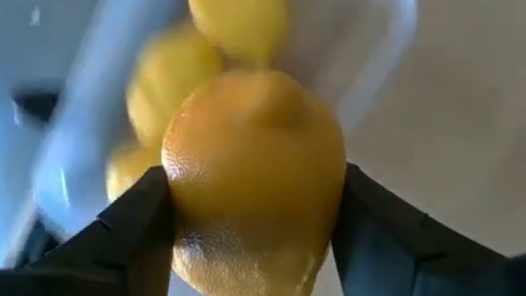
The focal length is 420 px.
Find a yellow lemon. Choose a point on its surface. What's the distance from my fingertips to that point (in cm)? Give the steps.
Where the fingertips would meet: pixel (249, 188), depth ≈ 11.0 cm
Yellow lemon: pixel (178, 62), depth ≈ 20.4 cm
Ahead = object depth - fingertip depth = 20.4 - 11.0 = 9.4 cm
Right of the fingertips ≈ -2.6 cm
Down from the fingertips ≈ -4.6 cm
Straight-line distance = √(ahead² + right² + down²) = √(9.4² + (-2.6)² + (-4.6)²) = 10.8 cm
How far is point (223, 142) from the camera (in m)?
0.093
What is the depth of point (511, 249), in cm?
18.5
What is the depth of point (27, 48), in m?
1.557
